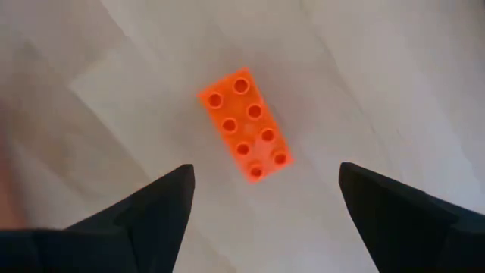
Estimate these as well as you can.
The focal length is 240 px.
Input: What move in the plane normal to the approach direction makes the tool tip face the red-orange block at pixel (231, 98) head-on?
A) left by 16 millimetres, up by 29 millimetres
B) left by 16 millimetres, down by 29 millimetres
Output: A) left by 16 millimetres, up by 29 millimetres
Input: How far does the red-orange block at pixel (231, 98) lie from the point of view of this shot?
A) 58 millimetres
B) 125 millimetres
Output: B) 125 millimetres
